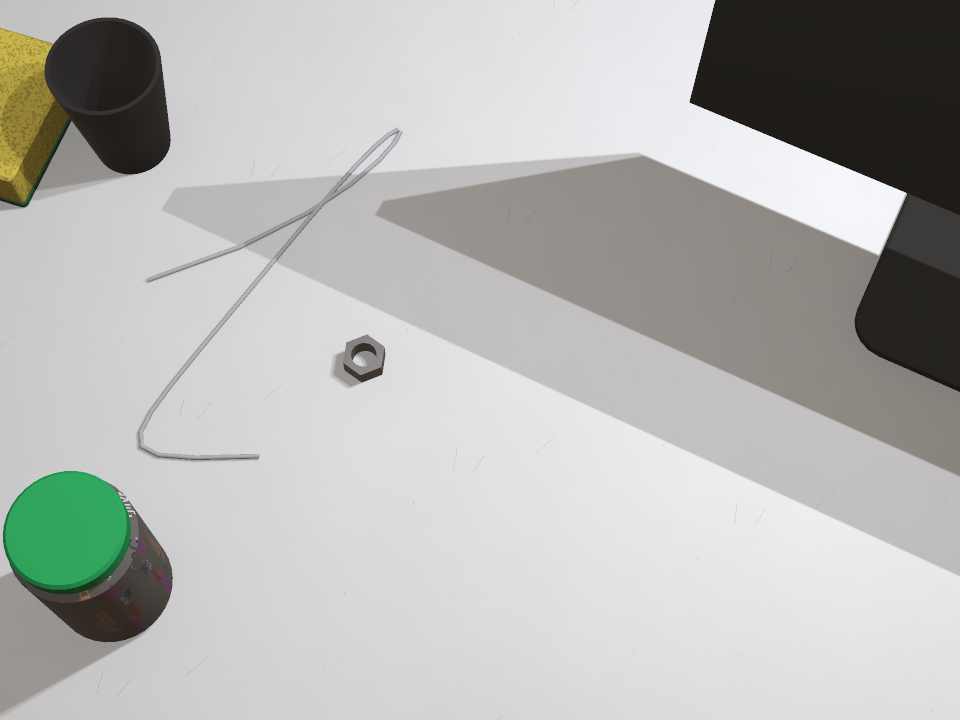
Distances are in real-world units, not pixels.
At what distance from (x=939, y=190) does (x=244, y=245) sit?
1.523 feet

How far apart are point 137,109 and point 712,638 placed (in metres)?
0.502

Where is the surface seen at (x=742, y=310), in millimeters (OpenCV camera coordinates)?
(179, -34, 1008)

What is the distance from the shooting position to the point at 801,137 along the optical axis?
3.157 ft

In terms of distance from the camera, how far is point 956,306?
1.000 metres

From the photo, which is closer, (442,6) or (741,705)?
(741,705)

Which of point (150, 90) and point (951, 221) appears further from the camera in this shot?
point (951, 221)

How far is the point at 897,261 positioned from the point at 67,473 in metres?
0.565

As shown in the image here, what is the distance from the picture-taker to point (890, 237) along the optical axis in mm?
1021

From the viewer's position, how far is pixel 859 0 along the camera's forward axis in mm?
826

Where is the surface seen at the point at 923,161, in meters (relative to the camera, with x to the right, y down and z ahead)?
(0.278, -0.124, 0.925)

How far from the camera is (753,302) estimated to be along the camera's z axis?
101.1 cm

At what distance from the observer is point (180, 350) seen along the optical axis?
993 mm

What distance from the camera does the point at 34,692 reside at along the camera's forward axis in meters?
0.905

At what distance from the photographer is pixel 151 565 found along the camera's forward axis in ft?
2.839

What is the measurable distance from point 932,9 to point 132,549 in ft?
1.747

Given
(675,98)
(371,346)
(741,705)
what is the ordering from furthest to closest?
(675,98) > (371,346) > (741,705)
